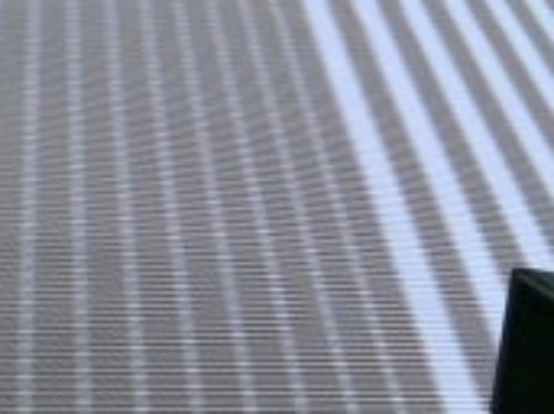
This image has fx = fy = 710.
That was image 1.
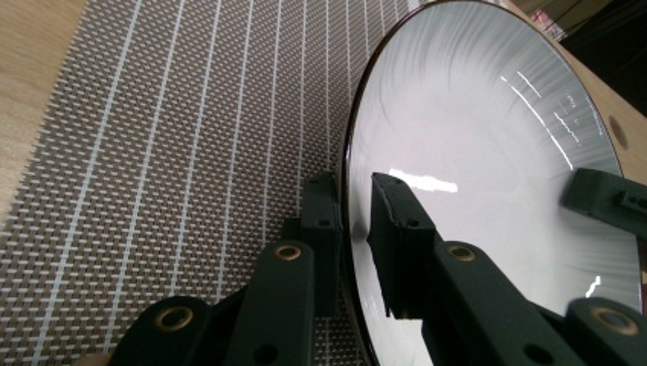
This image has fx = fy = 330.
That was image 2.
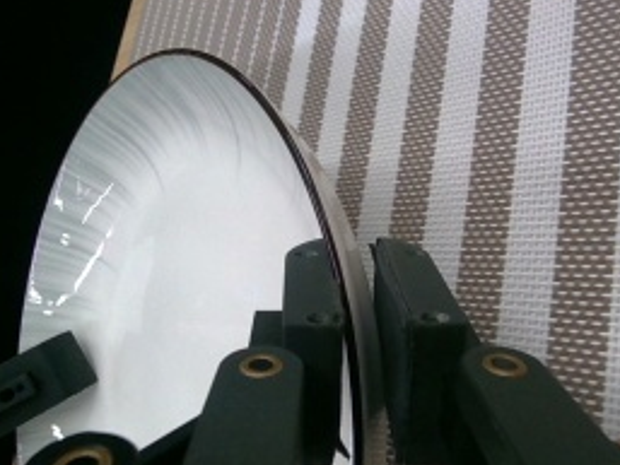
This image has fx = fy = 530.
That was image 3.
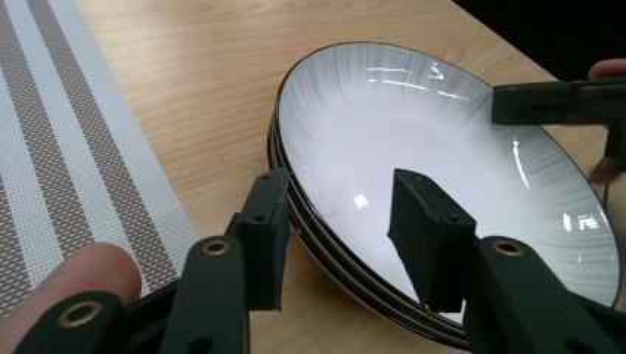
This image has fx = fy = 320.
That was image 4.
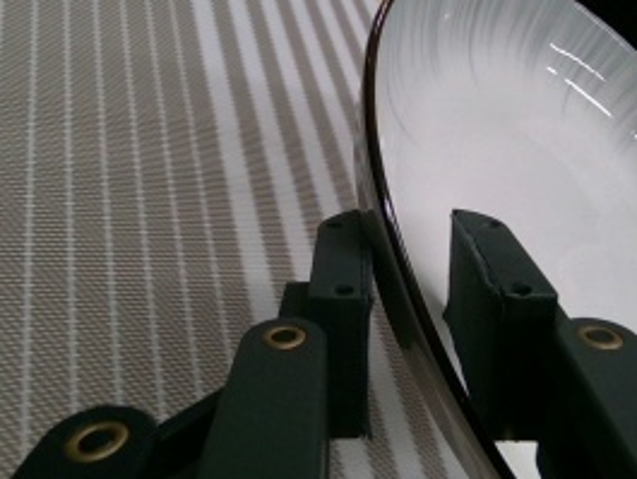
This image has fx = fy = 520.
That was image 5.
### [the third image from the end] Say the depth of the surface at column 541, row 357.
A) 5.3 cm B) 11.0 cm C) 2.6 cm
B

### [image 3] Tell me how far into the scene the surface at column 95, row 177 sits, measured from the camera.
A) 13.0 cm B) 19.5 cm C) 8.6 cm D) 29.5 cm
B

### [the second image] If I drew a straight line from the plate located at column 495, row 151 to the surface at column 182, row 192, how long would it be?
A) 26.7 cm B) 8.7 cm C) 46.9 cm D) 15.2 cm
D

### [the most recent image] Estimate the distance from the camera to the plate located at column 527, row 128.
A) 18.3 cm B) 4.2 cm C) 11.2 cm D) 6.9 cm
A

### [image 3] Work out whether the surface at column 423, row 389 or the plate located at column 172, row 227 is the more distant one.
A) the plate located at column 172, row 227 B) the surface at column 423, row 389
A

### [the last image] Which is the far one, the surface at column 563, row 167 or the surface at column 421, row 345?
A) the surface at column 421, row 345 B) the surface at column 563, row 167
B

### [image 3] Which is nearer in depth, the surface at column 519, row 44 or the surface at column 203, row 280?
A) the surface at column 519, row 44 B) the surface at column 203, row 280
A

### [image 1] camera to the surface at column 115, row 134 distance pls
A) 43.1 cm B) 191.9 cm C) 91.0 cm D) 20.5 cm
D

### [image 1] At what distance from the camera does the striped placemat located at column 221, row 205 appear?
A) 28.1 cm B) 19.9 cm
B

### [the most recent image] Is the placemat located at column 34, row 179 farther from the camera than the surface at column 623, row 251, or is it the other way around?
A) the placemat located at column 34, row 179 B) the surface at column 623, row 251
A

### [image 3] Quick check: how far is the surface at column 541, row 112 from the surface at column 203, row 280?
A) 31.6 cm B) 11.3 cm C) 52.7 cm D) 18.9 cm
B

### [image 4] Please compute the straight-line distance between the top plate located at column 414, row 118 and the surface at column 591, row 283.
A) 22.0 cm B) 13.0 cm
B

